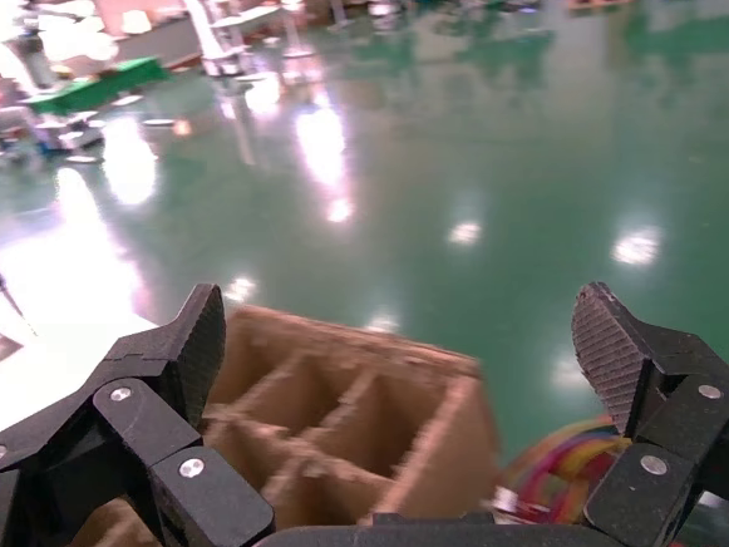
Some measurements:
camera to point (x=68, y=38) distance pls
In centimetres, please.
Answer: About 522 cm from the camera.
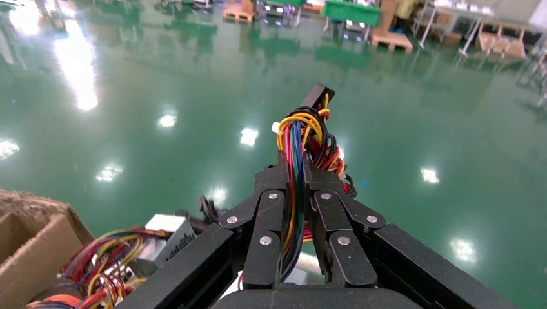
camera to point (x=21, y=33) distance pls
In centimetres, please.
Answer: About 355 cm from the camera.
